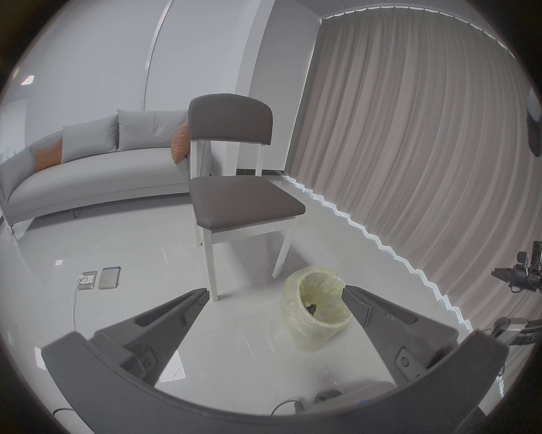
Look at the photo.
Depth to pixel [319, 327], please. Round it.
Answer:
36 cm
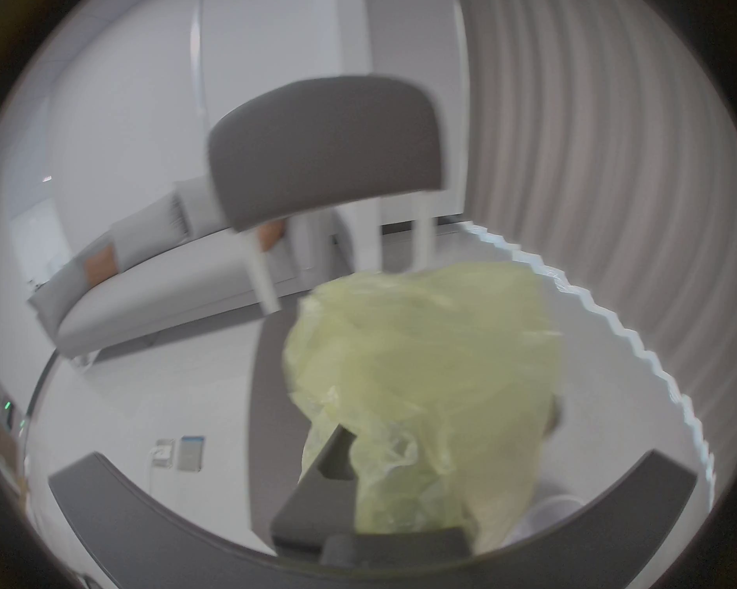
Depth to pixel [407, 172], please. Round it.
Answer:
30 cm
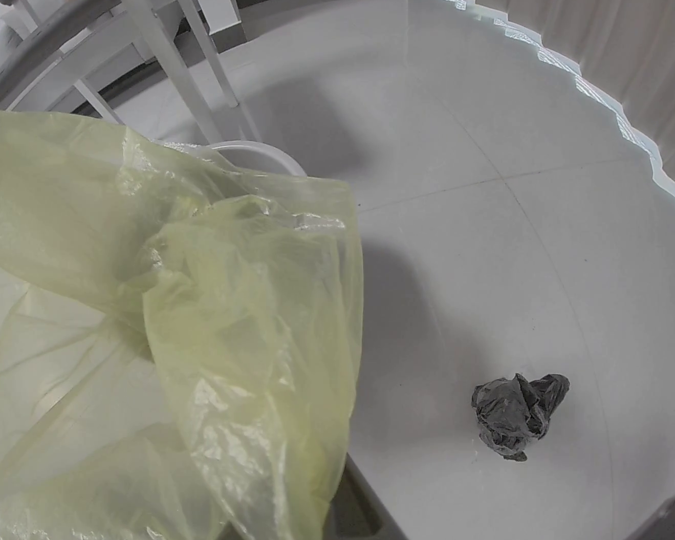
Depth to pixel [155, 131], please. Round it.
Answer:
71 cm
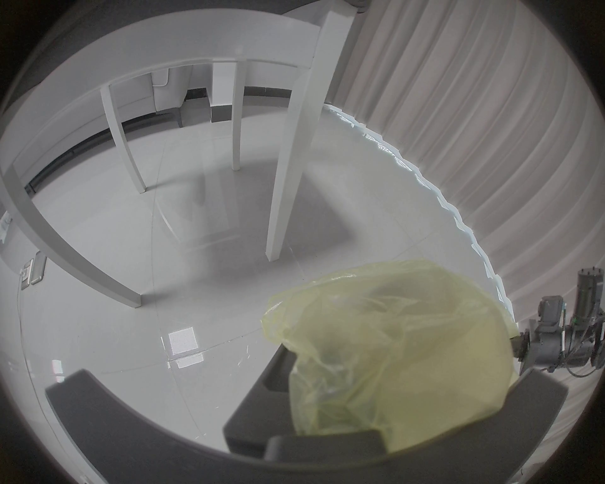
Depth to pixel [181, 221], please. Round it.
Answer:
37 cm
